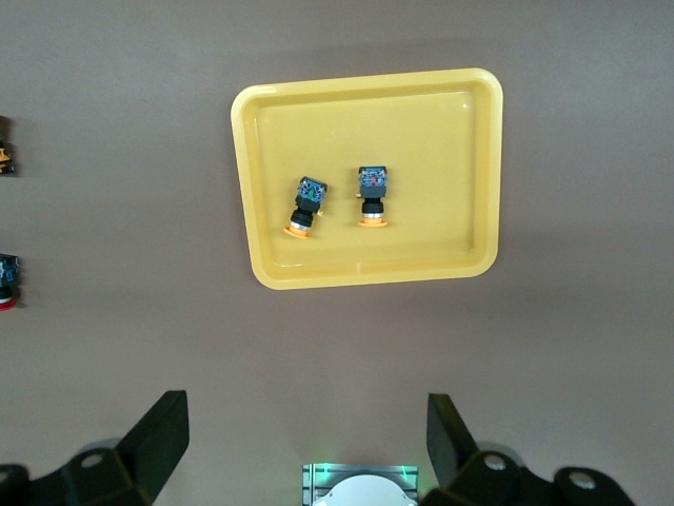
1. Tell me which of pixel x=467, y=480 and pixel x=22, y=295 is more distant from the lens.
Pixel x=22, y=295.
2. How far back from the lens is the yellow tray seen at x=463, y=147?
53.6 centimetres.
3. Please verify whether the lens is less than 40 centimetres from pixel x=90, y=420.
No.
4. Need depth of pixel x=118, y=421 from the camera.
66.7 centimetres.
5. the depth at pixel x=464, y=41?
49.9 centimetres.
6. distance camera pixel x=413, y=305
60.2 centimetres.
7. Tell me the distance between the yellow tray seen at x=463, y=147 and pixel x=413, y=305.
23.3 centimetres.
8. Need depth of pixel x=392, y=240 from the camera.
57.5 centimetres.
